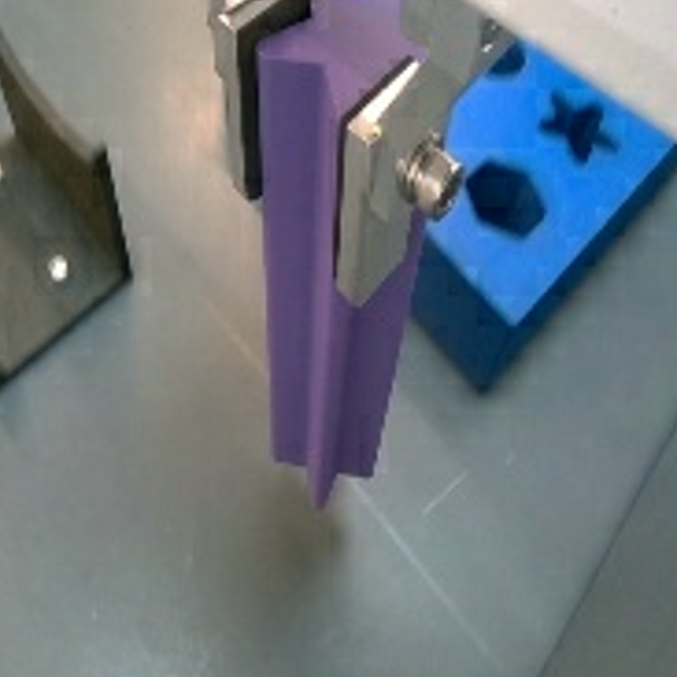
[request] Check: the spot at pixel [123, 197] nearer than 20 cm to camera? Write 1 for yes and 0 for no.
[reply] 0
[request] Tell which is farther away: the spot at pixel [179, 283] or the spot at pixel [630, 530].
[reply] The more distant is the spot at pixel [179, 283].
[request] Distance between the spot at pixel [623, 172] and the spot at pixel [630, 530] please
(in centimetres)
[reply] Just about 14.6 cm.
